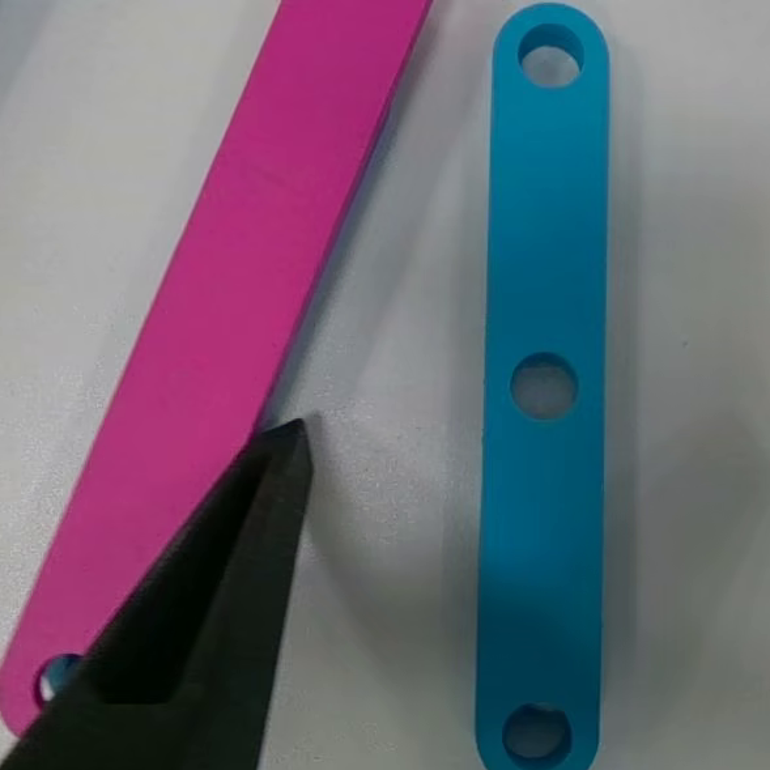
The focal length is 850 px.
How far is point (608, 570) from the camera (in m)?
0.132
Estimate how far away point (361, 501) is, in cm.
13.1
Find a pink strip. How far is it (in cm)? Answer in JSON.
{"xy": [292, 158], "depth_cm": 12.2}
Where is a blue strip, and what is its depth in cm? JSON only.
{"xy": [548, 211], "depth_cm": 12.9}
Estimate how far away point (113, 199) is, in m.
0.133
